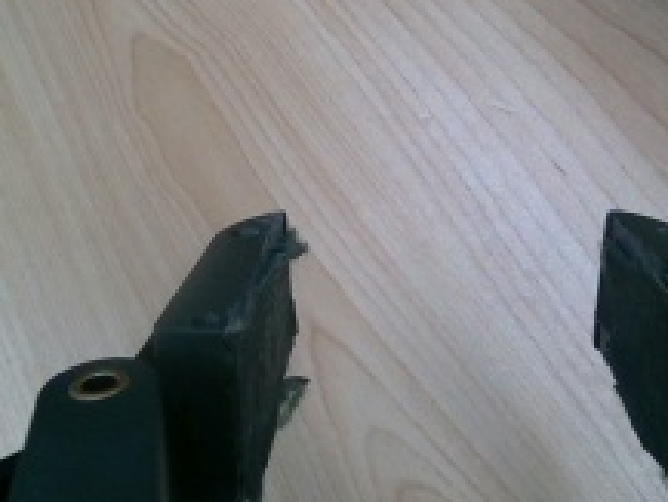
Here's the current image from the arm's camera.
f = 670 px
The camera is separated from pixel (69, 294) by 20.5 cm.
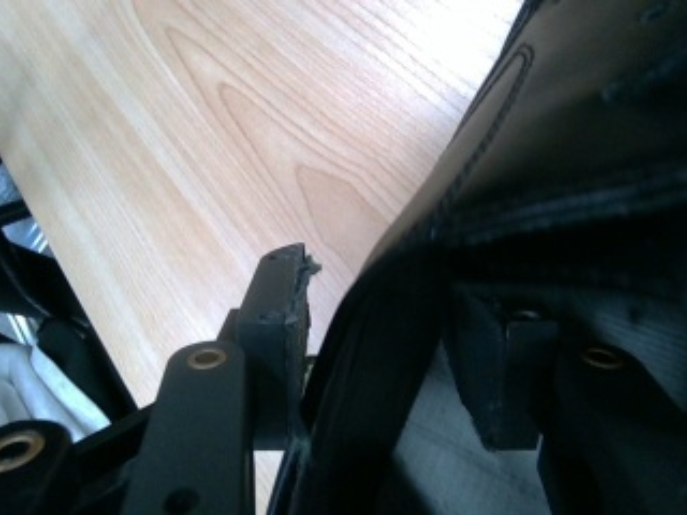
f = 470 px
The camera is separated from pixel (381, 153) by 17.1 cm.
